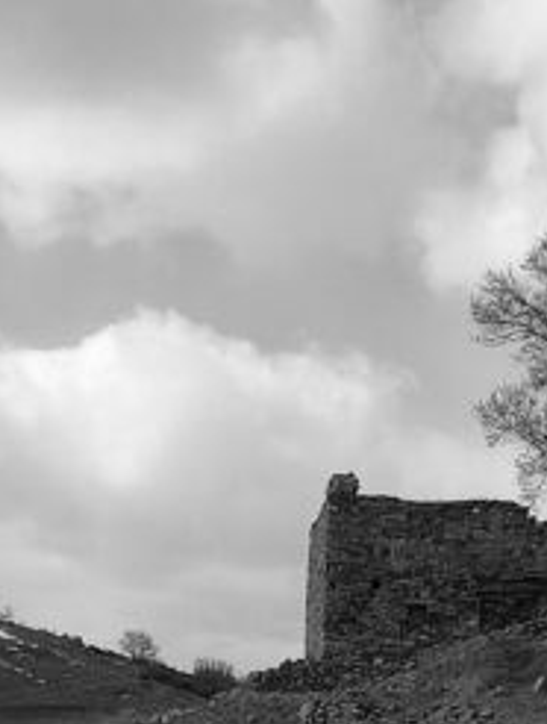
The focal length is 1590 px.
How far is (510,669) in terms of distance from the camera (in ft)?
75.6

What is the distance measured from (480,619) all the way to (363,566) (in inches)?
104

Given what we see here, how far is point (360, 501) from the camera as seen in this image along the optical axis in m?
33.6

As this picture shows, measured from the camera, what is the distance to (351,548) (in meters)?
33.3

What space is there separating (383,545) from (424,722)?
39.9 ft

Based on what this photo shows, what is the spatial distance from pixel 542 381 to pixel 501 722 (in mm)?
10289

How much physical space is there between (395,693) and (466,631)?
29.4 feet

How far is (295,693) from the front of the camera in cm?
2725

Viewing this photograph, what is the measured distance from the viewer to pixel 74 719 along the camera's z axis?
115 feet

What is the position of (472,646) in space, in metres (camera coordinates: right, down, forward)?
(3.27, 4.65, 26.39)

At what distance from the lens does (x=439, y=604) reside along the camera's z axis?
33223mm

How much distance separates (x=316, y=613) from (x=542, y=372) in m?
8.46

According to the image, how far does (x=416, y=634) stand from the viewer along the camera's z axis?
3293 centimetres

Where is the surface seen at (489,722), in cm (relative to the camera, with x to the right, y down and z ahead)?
(272, 452, 2024)

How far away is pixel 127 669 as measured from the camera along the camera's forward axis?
54.8 metres

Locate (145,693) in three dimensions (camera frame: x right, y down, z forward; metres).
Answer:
(-3.47, 9.01, 44.25)

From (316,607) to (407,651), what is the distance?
2.97 metres

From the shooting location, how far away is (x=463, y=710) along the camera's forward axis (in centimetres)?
2115
